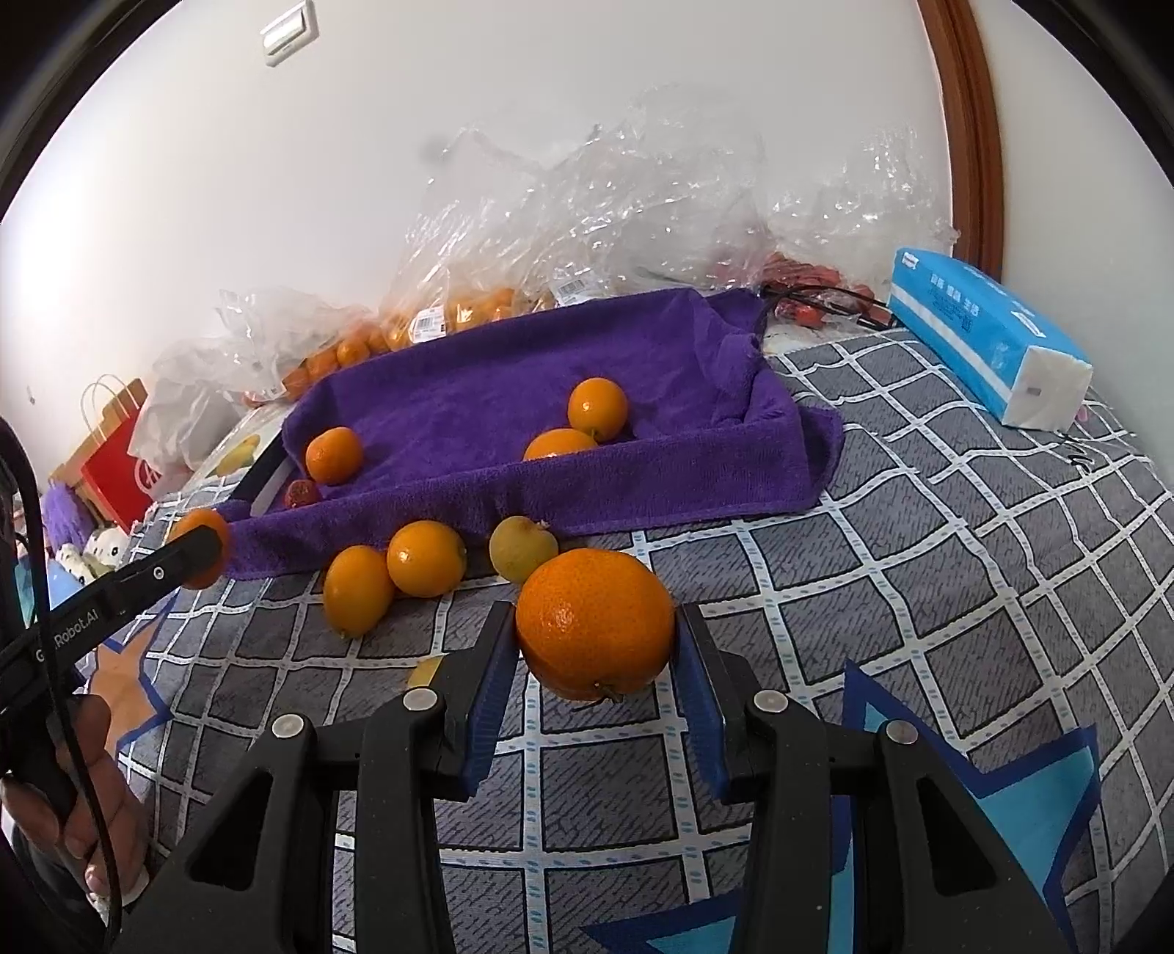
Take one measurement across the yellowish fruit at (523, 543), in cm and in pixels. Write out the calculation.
Real span: about 2.5 cm
Opposite edges: (494, 567), (544, 526)
Apparent span = sqrt((544 - 494)^2 + (567 - 526)^2) = 65 px
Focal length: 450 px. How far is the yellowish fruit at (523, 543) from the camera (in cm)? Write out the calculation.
Depth = focal length * real span / apparent span = 450 * 2.5 / 65 = 17.3 cm
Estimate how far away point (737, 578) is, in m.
0.157
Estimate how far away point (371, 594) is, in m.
0.166
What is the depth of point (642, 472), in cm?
17.5
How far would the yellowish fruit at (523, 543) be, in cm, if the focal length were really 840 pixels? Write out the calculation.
Depth = focal length * real span / apparent span = 840 * 2.5 / 65 = 32.3 cm
